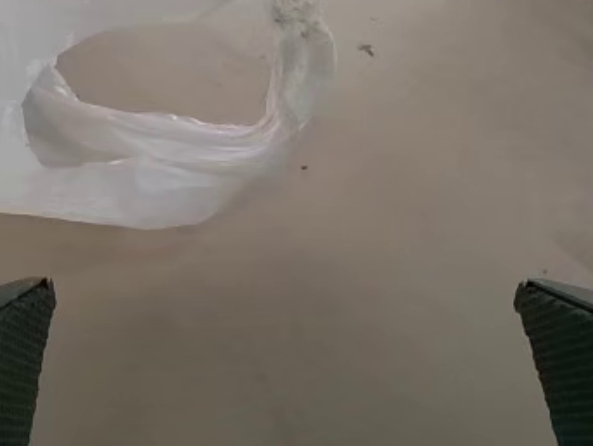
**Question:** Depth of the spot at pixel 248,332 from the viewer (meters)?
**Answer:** 0.161

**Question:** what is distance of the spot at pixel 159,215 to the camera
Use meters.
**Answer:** 0.174

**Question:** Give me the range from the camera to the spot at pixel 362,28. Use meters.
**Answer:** 0.294

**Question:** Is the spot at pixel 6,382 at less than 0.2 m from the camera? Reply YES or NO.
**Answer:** YES

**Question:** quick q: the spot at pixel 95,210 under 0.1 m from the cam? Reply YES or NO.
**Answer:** NO

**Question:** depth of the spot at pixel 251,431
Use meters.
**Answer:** 0.140

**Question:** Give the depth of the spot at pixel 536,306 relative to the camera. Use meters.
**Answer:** 0.103

